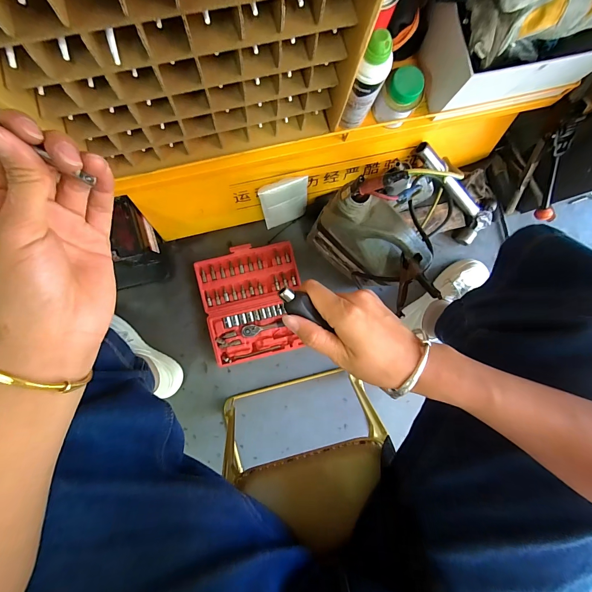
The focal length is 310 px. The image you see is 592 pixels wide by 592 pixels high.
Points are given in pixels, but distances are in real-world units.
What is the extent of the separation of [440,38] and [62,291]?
58.5cm

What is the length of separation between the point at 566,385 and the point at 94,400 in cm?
47.2

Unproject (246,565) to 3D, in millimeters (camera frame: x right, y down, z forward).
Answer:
(-54, 290, 330)

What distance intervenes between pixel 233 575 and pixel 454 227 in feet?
2.579

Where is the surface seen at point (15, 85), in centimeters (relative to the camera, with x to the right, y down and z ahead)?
(-27.6, -20.7, 30.1)

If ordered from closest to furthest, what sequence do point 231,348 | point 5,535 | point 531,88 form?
point 5,535
point 531,88
point 231,348

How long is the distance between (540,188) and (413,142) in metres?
0.313

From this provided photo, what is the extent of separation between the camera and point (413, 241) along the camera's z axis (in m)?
0.497

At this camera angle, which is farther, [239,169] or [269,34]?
[239,169]

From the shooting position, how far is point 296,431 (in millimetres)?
777

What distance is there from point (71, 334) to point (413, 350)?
9.47 inches

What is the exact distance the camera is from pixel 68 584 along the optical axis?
0.779 ft

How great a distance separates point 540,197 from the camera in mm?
688

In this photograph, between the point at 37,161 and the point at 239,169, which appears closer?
the point at 37,161

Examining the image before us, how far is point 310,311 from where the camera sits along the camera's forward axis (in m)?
0.247

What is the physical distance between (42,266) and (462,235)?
0.839 metres

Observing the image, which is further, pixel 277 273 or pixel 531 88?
pixel 277 273

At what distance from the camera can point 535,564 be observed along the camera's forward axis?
288 millimetres

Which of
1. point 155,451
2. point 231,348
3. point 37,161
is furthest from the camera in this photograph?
point 231,348

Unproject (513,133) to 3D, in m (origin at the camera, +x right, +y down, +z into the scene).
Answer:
(0.507, -0.380, 0.716)

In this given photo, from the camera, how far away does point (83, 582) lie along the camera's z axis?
24.2 centimetres

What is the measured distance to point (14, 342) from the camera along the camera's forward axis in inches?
6.24

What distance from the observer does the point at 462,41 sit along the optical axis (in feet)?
1.357
